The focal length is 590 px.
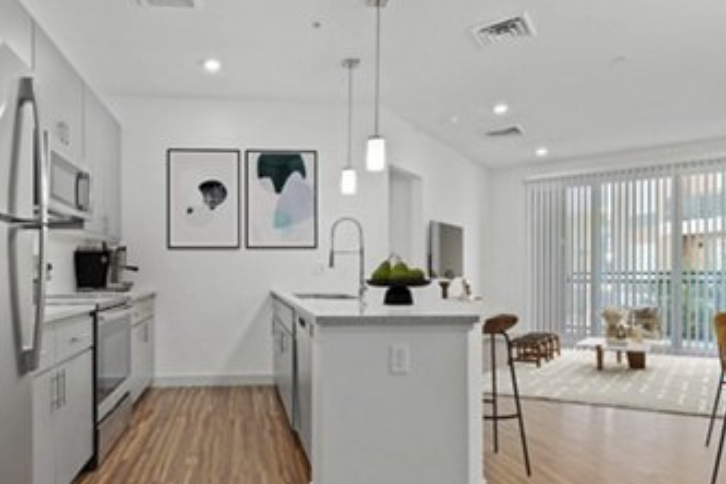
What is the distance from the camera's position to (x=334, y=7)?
395cm

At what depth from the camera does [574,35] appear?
4671mm

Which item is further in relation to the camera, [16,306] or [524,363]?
[524,363]

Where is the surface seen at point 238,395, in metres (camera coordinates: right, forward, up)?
(-1.14, 5.16, -1.39)

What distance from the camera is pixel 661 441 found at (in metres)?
4.15

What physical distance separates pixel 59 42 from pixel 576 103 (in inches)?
196

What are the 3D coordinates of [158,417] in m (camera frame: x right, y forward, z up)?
(-1.58, 4.30, -1.35)

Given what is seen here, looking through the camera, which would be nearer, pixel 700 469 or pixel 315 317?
pixel 315 317

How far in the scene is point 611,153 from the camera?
9010mm

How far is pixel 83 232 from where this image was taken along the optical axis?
4.26 m

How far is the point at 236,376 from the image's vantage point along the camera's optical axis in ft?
18.6

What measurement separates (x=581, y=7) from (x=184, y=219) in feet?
12.3

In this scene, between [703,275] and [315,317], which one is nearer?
[315,317]

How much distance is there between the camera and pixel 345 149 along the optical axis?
20.0 ft

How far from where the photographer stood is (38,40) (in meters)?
3.35

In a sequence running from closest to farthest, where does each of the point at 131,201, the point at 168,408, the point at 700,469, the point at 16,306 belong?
1. the point at 16,306
2. the point at 700,469
3. the point at 168,408
4. the point at 131,201

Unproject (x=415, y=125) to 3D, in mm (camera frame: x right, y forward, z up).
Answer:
(569, 7143, 1352)

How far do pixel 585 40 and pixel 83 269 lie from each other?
423cm

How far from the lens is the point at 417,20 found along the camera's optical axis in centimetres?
425

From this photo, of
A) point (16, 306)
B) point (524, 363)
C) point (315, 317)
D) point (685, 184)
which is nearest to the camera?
point (16, 306)

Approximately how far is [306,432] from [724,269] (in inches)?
286

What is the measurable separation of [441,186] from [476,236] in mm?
1671

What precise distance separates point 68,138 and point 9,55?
2.48 metres
